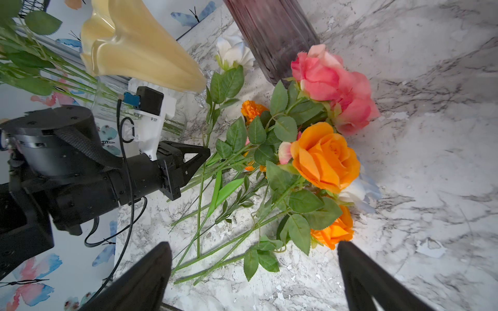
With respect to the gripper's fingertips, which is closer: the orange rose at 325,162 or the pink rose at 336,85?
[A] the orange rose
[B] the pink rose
[A] the orange rose
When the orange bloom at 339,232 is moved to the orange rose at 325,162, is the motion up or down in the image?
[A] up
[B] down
[A] up
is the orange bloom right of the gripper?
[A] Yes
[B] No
[A] Yes
